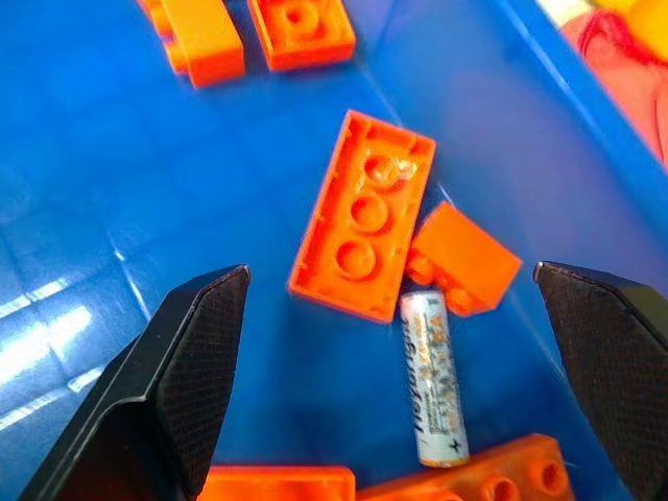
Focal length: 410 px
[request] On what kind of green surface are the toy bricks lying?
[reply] The surface is blue, not green
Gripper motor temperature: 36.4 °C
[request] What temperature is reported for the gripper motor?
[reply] 36.4 °C
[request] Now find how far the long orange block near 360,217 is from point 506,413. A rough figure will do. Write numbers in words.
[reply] Seven centimetres.
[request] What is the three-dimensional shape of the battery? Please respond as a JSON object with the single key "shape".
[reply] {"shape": "cylinder"}
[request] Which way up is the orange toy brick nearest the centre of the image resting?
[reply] Upside down, underside facing up
